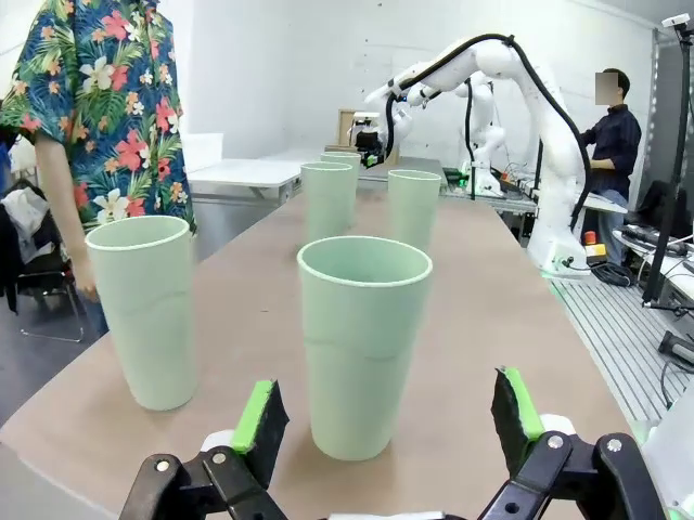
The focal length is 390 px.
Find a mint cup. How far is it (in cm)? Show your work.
Pixel: (362, 341)
Endpoints: (305, 347), (412, 347)
Size in pixels = 412 − 305 = 107 px
Real size ≈ 7.1 cm
Distance = focal length × real size / size in pixels = 390 × 7.1 / 107 = 25.9 cm
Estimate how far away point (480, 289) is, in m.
0.605
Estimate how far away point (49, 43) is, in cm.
50.3
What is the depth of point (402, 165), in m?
2.621
